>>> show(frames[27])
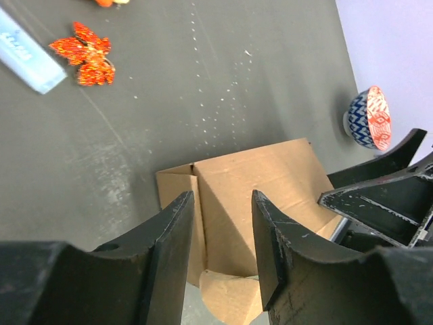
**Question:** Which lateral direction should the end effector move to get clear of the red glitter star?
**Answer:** Right.

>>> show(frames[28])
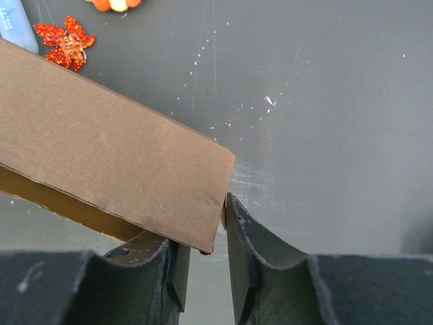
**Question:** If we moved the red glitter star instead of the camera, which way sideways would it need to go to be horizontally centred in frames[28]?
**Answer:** Right.

